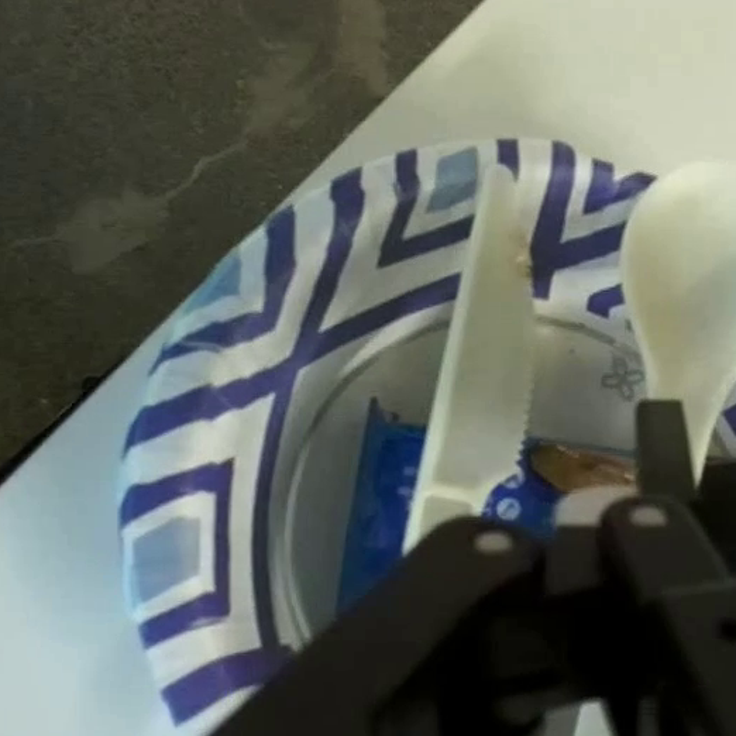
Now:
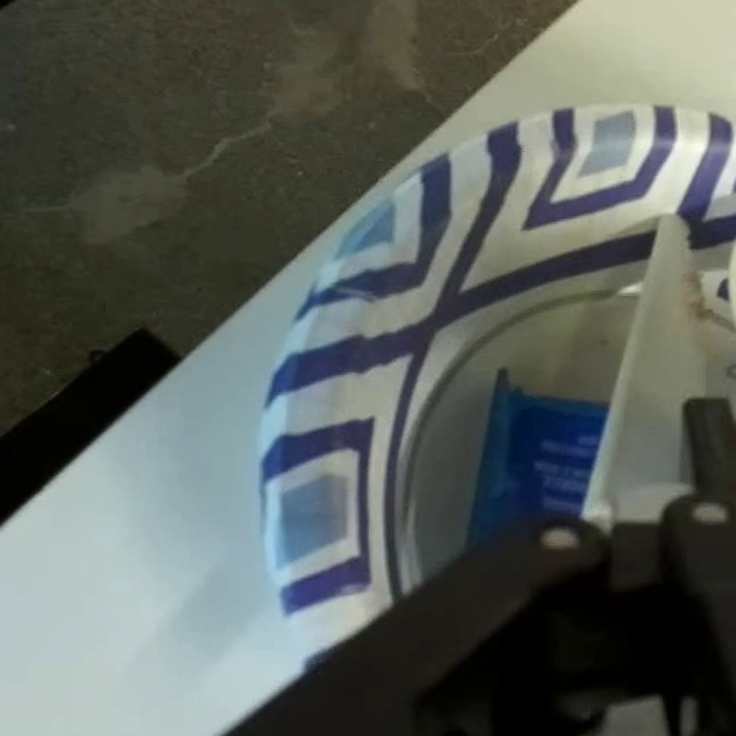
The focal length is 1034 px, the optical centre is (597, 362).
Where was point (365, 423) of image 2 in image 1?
[223, 465]
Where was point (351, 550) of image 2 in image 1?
[204, 586]
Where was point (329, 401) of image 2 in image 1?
[178, 448]
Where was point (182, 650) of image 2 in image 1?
[74, 685]
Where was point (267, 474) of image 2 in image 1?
[123, 521]
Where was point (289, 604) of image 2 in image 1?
[145, 640]
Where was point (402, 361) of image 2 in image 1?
[262, 402]
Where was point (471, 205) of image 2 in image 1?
[318, 251]
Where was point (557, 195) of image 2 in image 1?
[408, 232]
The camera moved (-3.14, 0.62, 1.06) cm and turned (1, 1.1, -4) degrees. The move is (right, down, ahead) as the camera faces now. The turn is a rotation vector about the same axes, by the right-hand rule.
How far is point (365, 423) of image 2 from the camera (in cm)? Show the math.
Match in image 1: (223, 465)
Lens distortion: small
Corrected for the turn = (223, 465) rotated by (-1, -1.1, 4) degrees = (193, 457)
Disparity in x = 193 - 365 = -172 px
Pixels from centre = 193 - 597 = -404 px
Depth = (focal length * move right - pixels from centre * move ahead) / disparity = (1034 * (-3.14) - (-404) * 1.06) / (-172) = (-3246.76 - (-428.24)) / (-172) = -2818.52 / (-172) = 16.4 cm
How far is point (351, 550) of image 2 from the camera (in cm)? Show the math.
Match in image 1: (204, 586)
Lens distortion: small
Corrected for the turn = (204, 586) rotated by (-1, -1.1, 4) degrees = (164, 578)
Disparity in x = 164 - 351 = -187 px
Pixels from centre = 164 - 597 = -433 px
Depth = (focal length * move right - pixels from centre * move ahead) / disparity = (1034 * (-3.14) - (-433) * 1.06) / (-187) = (-3246.76 - (-458.98)) / (-187) = -2787.78 / (-187) = 14.9 cm
